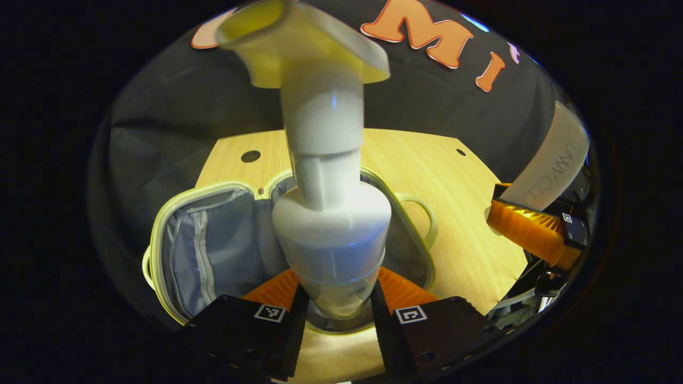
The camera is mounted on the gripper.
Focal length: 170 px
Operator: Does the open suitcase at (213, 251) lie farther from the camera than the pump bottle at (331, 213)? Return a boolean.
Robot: True
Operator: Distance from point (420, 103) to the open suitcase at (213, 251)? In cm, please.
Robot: 77.7
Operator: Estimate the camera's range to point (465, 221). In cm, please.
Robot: 39.2
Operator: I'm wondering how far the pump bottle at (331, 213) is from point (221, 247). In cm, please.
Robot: 24.1
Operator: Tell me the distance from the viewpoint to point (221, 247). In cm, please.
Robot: 20.8
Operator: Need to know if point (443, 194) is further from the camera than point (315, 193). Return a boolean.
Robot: True
